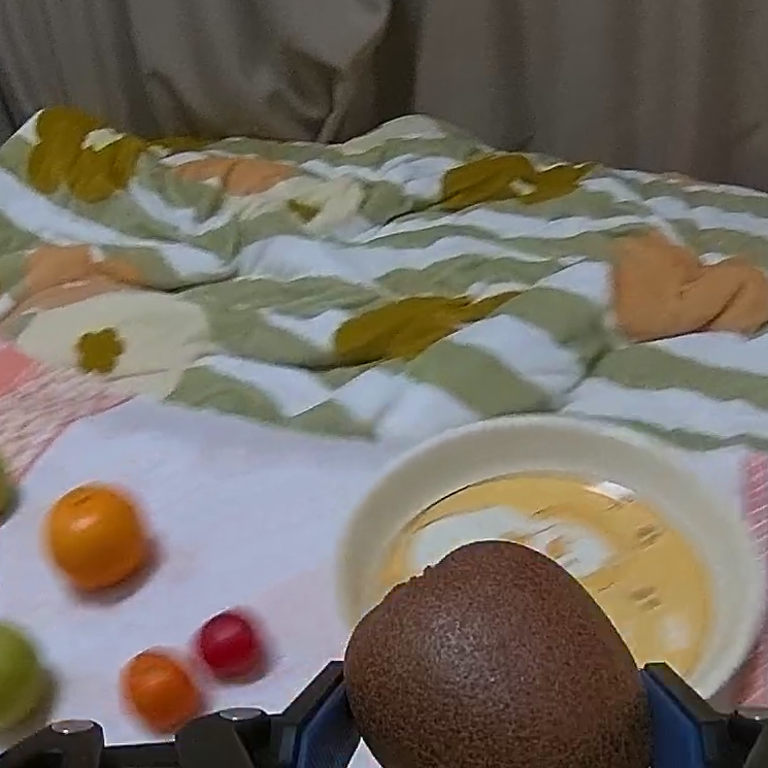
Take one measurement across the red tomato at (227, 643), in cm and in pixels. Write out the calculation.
Physical size ≈ 3.2 cm
Edge pixels: (214, 617), (245, 679)
Size in the image = sqrt((245 - 214)^2 + (679 - 617)^2) = 69 px
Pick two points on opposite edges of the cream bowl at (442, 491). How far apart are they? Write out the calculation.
Physical size ≈ 19.6 cm
Edge pixels: (362, 503), (764, 581)
Size in the image = sqrt((764 - 362)^2 + (581 - 503)^2) = 409 px
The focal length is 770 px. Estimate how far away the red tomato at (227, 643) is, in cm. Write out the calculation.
Distance from the camera = focal length * physical size / size in the image = 770 * 3.2 / 69 = 35.7 cm
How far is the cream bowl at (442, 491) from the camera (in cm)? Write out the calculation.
Distance from the camera = focal length * physical size / size in the image = 770 * 19.6 / 409 = 36.9 cm
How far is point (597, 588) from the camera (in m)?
0.37
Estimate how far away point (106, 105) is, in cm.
138.5
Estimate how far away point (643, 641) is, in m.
0.34
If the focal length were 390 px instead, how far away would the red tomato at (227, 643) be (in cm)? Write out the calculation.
Distance from the camera = focal length * physical size / size in the image = 390 * 3.2 / 69 = 18.1 cm
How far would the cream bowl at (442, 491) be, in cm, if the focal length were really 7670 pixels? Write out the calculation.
Distance from the camera = focal length * physical size / size in the image = 7670 * 19.6 / 409 = 367.6 cm
